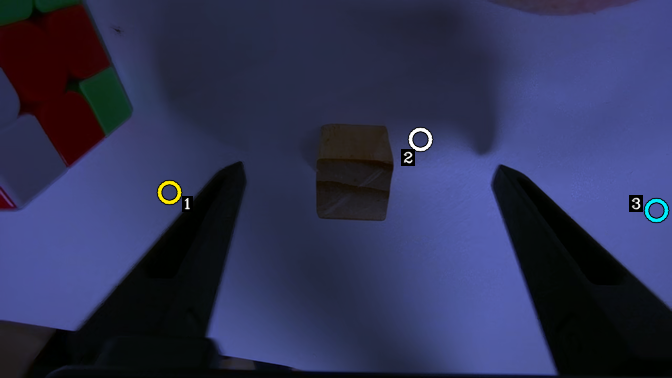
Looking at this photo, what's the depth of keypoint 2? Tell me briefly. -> 13.6 cm from the camera.
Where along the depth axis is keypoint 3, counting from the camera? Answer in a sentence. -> I'd say 15.5 cm.
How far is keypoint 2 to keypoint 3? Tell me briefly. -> About 11.8 cm, straight-line.
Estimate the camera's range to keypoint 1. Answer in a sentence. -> The camera is 15.2 cm from keypoint 1.
